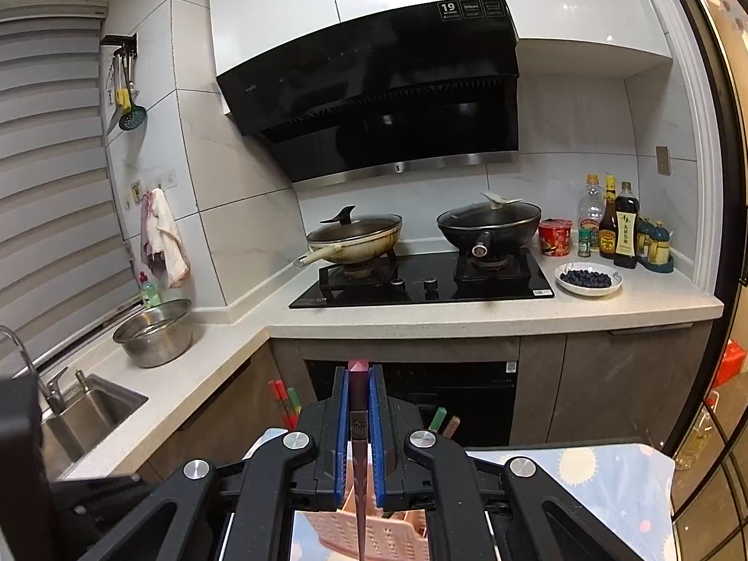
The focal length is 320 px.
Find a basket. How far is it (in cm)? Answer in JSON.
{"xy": [397, 543], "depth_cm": 25.5}
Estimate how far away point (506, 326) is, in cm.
67.3
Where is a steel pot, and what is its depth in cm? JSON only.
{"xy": [345, 240], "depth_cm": 94.1}
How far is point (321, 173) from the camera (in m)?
1.195
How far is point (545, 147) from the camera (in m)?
0.952
